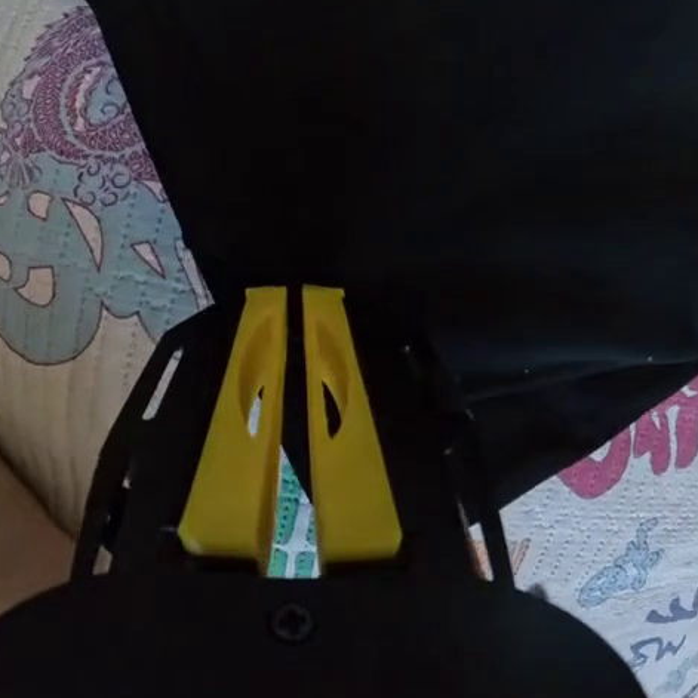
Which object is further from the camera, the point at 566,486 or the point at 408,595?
the point at 566,486

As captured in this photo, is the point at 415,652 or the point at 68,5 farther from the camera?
the point at 68,5

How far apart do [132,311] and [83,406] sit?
61 millimetres

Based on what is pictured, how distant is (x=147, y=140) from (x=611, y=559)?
0.400 metres

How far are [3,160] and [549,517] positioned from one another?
0.393 meters

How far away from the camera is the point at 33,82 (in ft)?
0.511

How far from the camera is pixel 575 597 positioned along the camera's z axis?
262 mm

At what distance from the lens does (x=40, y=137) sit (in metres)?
0.162

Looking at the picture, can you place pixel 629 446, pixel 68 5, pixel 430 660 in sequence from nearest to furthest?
1. pixel 430 660
2. pixel 68 5
3. pixel 629 446

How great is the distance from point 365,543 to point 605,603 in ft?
1.114

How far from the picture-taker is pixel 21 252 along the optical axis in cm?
17.3

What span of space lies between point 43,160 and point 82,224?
4.6 cm

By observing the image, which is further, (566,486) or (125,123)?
(566,486)

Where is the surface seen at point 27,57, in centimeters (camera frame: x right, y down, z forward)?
(-18.2, -16.4, 15.2)

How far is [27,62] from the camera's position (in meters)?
0.153

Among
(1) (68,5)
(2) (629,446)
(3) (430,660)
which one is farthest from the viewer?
(2) (629,446)

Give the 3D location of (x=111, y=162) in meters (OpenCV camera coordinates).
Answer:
(-0.117, -0.091, 0.170)

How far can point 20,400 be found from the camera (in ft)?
0.620

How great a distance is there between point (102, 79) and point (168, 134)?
5.7 cm

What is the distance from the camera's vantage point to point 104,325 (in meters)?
0.184

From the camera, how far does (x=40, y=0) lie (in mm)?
145

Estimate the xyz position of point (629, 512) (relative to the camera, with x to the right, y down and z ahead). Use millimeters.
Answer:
(201, 119, 251)

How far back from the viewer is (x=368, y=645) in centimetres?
4.7
